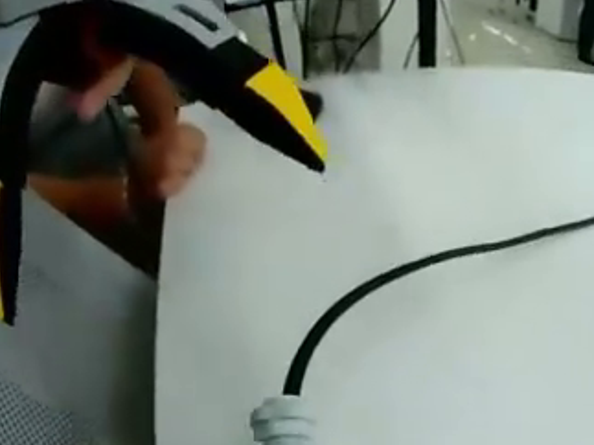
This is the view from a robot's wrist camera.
How far back from the lens is pixel (x=125, y=295)? 0.290 m
Camera distance of pixel (x=451, y=192)? 0.332 m
Of pixel (x=192, y=214) and pixel (x=374, y=350), which lies nearer to the camera? pixel (x=374, y=350)
depth from camera for pixel (x=138, y=284) 0.307 m
Measure pixel (x=138, y=284) to pixel (x=192, y=214), straight line. 0.080 m
